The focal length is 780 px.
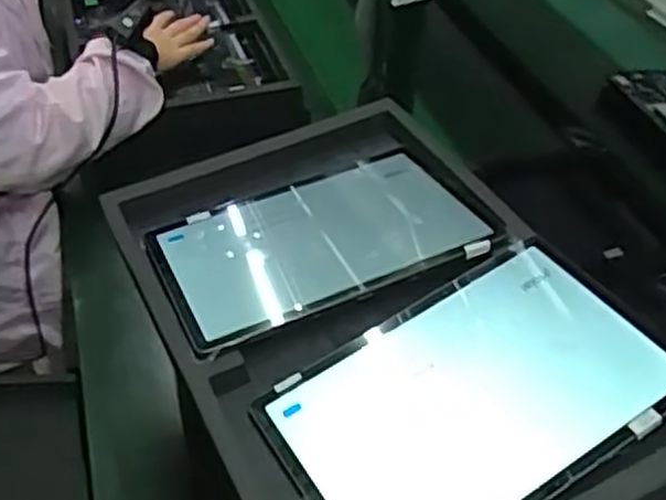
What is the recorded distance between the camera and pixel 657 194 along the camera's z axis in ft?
3.603

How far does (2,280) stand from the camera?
111.7 centimetres

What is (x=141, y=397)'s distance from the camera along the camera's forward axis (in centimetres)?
77.7

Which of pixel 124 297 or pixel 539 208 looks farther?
pixel 539 208

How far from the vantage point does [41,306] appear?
1.147 metres

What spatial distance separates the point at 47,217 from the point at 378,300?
0.704m

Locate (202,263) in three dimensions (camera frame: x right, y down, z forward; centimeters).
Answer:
(-10.4, 1.0, 62.5)

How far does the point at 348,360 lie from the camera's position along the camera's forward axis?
1.806ft

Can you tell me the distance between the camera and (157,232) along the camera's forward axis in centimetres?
66.0

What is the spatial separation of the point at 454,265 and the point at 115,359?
1.282 feet

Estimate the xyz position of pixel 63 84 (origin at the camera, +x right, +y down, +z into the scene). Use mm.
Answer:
(-327, -201, 945)

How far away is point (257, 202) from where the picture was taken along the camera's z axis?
26.85 inches

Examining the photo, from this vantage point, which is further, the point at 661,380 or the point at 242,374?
the point at 242,374

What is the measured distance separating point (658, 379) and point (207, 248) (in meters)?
0.349

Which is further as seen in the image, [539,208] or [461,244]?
[539,208]

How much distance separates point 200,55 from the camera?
1155mm

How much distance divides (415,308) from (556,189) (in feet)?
1.970

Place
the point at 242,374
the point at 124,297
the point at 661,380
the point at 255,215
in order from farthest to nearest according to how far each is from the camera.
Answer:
1. the point at 124,297
2. the point at 255,215
3. the point at 242,374
4. the point at 661,380

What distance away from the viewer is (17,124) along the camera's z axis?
86.4 cm

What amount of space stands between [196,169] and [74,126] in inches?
10.88

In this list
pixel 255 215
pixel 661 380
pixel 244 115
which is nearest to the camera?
pixel 661 380

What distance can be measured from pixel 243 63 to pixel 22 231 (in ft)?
1.322

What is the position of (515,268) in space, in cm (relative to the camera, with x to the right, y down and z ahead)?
(13.5, 1.4, 58.5)
